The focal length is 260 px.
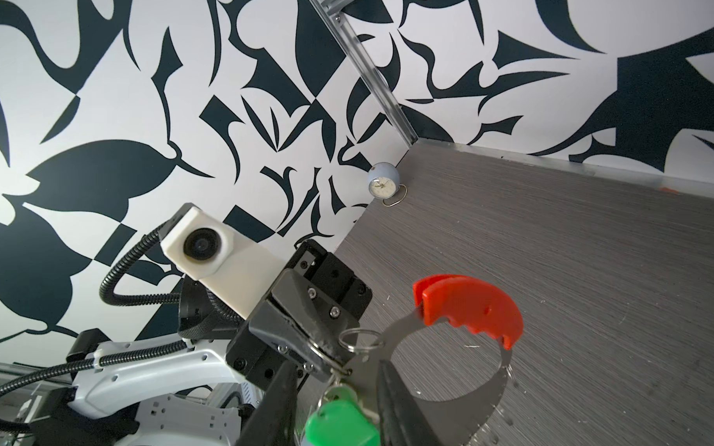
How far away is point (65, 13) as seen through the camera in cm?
40.3

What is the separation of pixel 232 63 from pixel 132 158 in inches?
10.98

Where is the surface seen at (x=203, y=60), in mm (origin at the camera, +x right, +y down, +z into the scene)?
(-318, -316, 521)

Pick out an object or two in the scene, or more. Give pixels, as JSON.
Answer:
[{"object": "green-tagged keys", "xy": [340, 428]}, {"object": "keyring", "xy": [360, 341]}]

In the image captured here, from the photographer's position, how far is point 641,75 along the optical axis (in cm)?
35.6

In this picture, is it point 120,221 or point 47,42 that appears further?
point 120,221

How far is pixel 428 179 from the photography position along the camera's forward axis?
27.25 inches

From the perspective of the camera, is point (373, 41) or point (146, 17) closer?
point (146, 17)

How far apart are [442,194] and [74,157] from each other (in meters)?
0.761

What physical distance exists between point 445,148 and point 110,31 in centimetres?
75.6

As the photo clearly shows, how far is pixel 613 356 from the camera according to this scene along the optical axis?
0.351 meters

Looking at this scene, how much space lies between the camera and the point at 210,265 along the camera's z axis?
0.158m

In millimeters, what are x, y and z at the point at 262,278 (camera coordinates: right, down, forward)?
(-71, 38, 190)

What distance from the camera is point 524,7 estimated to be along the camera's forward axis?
376 millimetres

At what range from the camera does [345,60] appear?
0.680 metres

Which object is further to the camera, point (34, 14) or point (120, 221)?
point (120, 221)

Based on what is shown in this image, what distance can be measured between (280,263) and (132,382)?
0.803ft

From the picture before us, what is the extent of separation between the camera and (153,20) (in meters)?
0.463
